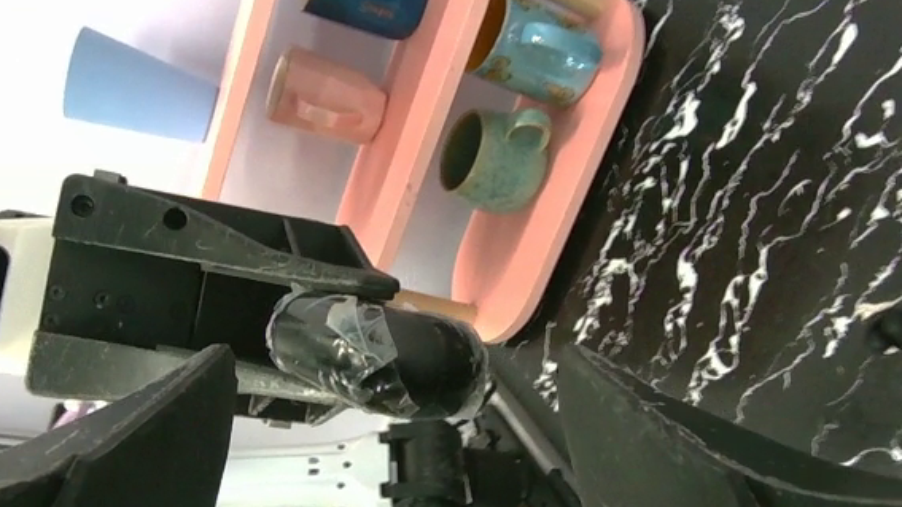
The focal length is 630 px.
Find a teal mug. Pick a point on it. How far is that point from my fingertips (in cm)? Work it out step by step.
Where the fingertips would meet: pixel (391, 353), depth ≈ 14.9 cm
Teal mug: pixel (493, 162), depth ≈ 61.8 cm
Forward = object depth − fingertip depth = 61.8 − 14.9 = 46.9 cm
Right of the fingertips ≈ 9.6 cm
Down from the fingertips ≈ -12.8 cm
Distance = √(forward² + right² + down²) = √(46.9² + 9.6² + (-12.8)²) = 49.6 cm
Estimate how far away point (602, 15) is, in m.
0.61
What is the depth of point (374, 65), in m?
0.69
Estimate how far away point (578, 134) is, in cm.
61.6
